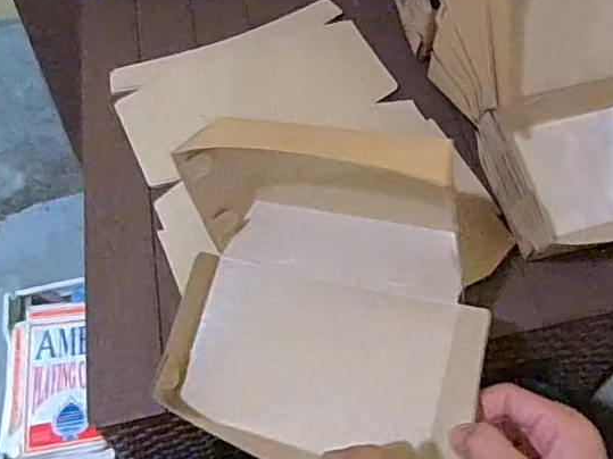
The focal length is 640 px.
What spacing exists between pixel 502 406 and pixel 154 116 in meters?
0.379

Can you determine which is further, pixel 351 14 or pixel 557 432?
pixel 351 14

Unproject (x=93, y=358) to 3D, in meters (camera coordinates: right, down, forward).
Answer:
(-0.152, 0.091, 0.479)

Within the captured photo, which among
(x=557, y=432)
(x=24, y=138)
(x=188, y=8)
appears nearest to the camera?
(x=557, y=432)

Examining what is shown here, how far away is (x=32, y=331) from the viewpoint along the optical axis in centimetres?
99.5

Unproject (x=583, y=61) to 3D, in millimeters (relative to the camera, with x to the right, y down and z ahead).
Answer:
(207, -125, 457)

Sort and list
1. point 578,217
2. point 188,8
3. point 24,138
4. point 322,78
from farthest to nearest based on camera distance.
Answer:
point 24,138, point 188,8, point 322,78, point 578,217

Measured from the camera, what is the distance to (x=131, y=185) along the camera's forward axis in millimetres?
546

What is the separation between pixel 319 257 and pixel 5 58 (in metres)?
1.210

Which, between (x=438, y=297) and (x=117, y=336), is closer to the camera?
(x=438, y=297)

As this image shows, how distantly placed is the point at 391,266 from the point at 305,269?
0.064m

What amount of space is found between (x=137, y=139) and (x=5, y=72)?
3.294 feet

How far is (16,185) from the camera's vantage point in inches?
50.18

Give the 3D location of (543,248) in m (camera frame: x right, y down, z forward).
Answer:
(0.170, 0.013, 0.454)

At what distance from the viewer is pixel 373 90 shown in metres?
0.588

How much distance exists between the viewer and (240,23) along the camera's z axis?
64.9 cm

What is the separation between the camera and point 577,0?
0.434m

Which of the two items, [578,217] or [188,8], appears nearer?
[578,217]

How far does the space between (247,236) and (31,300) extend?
26.62 inches

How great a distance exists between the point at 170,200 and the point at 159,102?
0.350ft

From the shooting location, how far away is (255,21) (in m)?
0.650

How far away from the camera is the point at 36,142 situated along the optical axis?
1.311 meters

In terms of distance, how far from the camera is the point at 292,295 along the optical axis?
0.469 meters
